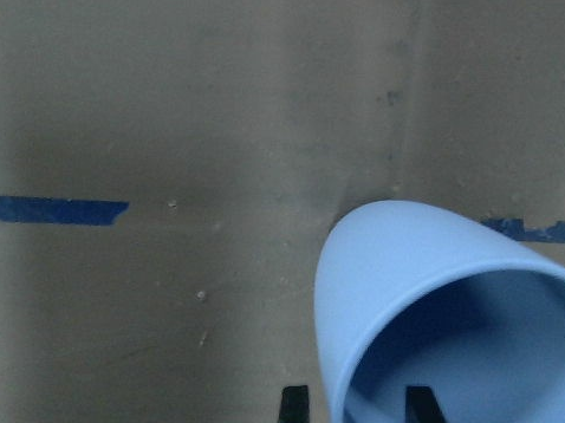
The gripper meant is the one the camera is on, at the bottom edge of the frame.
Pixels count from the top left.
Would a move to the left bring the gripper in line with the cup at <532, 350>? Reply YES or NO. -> NO.
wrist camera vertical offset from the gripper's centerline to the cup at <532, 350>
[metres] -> 0.012 m up.
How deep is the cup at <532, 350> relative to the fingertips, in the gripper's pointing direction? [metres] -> Roughly 0.019 m.
